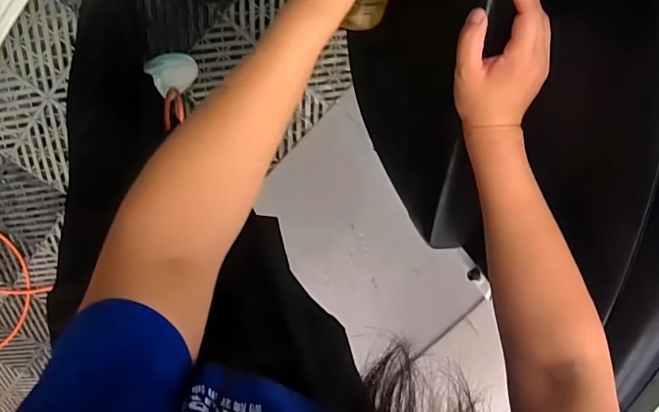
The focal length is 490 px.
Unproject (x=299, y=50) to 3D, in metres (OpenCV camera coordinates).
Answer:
(-0.022, -0.113, 0.343)

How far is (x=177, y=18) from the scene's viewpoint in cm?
101.0

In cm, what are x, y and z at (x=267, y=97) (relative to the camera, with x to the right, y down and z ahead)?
(-4.3, -7.5, 33.3)

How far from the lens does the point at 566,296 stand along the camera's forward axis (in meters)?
0.34

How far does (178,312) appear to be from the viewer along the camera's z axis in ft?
0.98

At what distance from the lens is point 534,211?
0.38 metres

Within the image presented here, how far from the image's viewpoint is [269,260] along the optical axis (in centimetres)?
62.3

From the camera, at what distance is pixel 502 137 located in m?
0.40

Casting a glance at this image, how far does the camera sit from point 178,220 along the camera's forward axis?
0.996 feet

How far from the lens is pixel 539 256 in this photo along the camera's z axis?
36.0cm

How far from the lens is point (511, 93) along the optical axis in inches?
15.14
